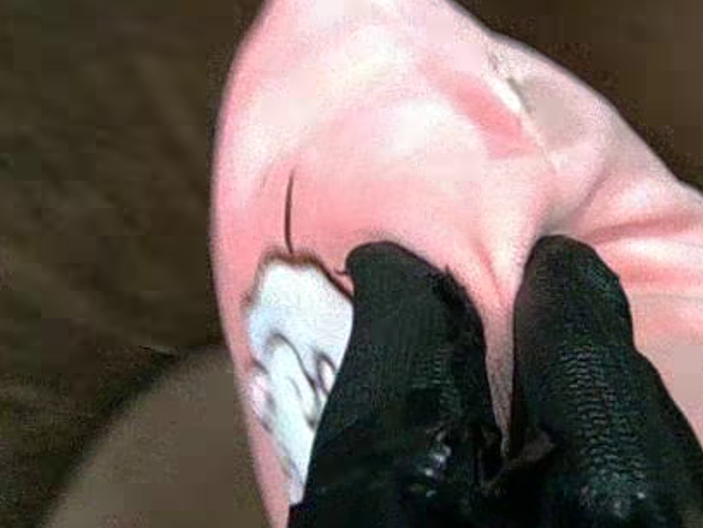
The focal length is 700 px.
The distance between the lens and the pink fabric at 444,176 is 10 centimeters.
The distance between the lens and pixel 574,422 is 6 centimeters.
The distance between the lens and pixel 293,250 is 13 centimeters.
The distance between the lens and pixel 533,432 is 7 centimeters.
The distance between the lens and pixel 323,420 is 7 centimeters.
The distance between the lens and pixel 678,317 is 11 centimeters.
